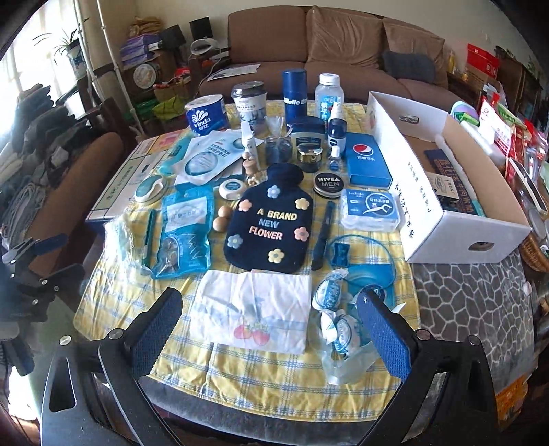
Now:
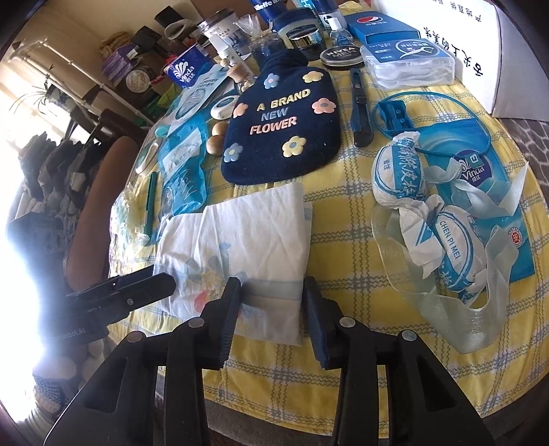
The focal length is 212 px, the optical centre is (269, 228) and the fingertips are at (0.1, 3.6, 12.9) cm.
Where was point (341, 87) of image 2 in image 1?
[316, 216]
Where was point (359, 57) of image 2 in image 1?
[338, 192]
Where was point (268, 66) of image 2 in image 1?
[274, 176]
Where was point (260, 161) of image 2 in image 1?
[252, 256]
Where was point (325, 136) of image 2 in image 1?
[296, 257]
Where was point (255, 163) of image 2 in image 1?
[248, 256]
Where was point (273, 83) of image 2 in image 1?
[274, 194]
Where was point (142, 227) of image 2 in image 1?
[139, 257]
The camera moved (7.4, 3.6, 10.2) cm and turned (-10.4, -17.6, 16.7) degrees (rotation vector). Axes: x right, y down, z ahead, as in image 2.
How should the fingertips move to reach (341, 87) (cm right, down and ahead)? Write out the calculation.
Same point in image 1: (316, 216)
Lens distortion: too large to triangulate
Depth by eye ~ 16.8 cm
Right of the camera ~ 7.2 cm
Down from the camera ~ -14.0 cm
From the fingertips = (right, down, depth) - fingertips = (7.2, -14.0, 16.8) - (0.1, 3.6, 12.9) = (7.1, -17.6, 3.9) cm
Between the fingers? no
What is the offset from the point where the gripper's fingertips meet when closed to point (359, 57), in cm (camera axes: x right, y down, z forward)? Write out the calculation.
Same point in image 1: (338, 192)
Lens distortion: too large to triangulate
Depth by eye ~ 16.1 cm
Right of the camera ~ 10.0 cm
Down from the camera ~ -19.0 cm
From the fingertips = (right, down, depth) - fingertips = (10.0, -19.0, 16.1) - (0.1, 3.6, 12.9) = (9.9, -22.6, 3.2) cm
Between the fingers? no
